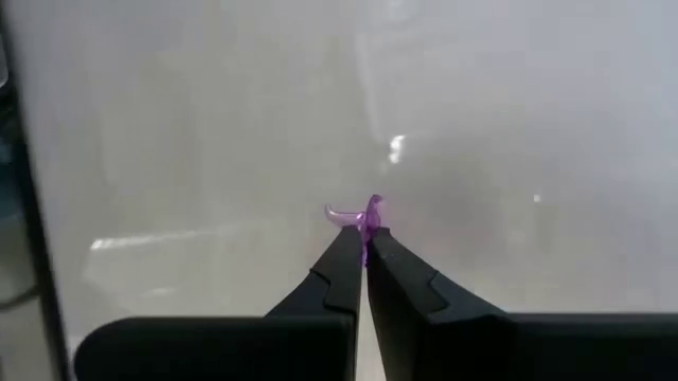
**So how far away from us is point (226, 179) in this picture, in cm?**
approximately 14.0 centimetres

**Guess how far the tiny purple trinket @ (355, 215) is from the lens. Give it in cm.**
approximately 12.5 centimetres

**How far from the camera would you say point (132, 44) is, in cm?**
approximately 15.2 centimetres

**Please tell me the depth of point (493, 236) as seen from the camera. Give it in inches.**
approximately 4.4 inches

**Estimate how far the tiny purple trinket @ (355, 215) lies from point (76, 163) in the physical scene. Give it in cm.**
approximately 13.8 centimetres

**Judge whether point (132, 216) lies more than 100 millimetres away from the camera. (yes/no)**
yes

